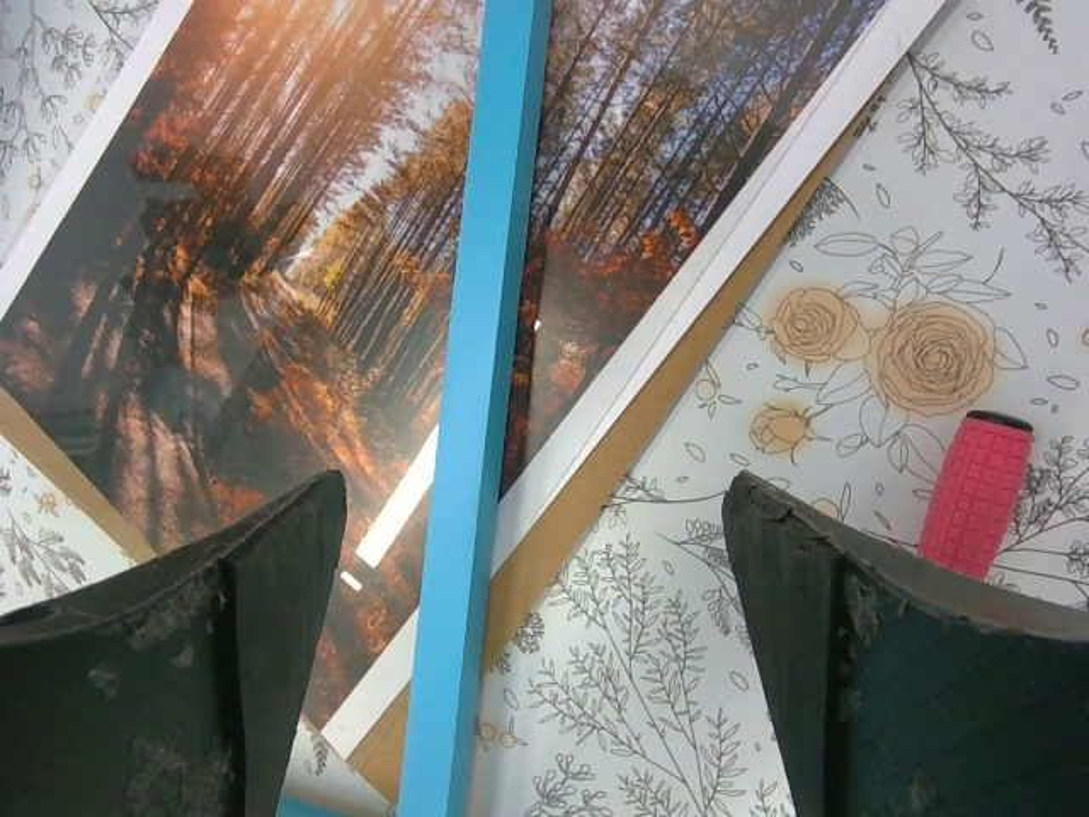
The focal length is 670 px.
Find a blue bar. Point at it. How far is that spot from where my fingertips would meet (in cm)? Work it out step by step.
Where the fingertips would meet: at (532, 490), depth ≈ 14.9 cm
Blue bar: at (436, 770), depth ≈ 24.7 cm
Ahead = object depth - fingertip depth = 24.7 - 14.9 = 9.8 cm
Right of the fingertips ≈ -3.7 cm
Down from the fingertips ≈ 11.7 cm
Distance = sqrt(ahead^2 + right^2 + down^2) = sqrt(9.8^2 + (-3.7)^2 + 11.7^2) = 15.7 cm
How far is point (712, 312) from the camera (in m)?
0.244
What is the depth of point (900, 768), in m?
0.079
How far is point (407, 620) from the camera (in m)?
0.275
